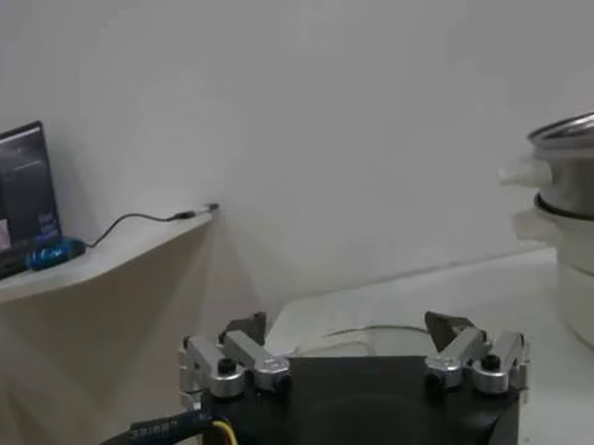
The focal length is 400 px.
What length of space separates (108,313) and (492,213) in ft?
2.659

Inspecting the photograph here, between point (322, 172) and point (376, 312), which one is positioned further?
point (322, 172)

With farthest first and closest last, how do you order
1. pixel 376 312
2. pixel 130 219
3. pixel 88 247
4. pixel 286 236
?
pixel 130 219 → pixel 286 236 → pixel 88 247 → pixel 376 312

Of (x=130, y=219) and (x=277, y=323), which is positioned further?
(x=130, y=219)

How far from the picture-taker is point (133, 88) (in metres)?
0.768

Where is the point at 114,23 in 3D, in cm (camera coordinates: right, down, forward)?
(-33.3, -36.4, 75.1)

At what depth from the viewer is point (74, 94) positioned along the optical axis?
801mm

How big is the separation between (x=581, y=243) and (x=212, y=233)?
0.620m

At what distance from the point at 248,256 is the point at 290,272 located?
0.291ft

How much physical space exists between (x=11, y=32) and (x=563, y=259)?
100.4 centimetres

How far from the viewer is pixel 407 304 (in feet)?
1.994

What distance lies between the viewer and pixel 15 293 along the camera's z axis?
1.645 ft

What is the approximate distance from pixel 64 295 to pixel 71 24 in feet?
1.818

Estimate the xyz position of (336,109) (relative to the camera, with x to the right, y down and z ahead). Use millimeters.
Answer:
(70, -195, 684)

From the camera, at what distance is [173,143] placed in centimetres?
77.2

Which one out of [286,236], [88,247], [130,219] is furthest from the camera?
[130,219]

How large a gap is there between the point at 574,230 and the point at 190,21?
0.681m

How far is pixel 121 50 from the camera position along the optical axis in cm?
75.8

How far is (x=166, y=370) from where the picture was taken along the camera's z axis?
0.887m

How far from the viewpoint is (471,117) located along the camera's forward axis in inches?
24.96

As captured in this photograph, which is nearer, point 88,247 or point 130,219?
point 88,247

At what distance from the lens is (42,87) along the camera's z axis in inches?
32.07

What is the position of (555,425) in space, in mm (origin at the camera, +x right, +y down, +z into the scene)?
(215, 168, 311)
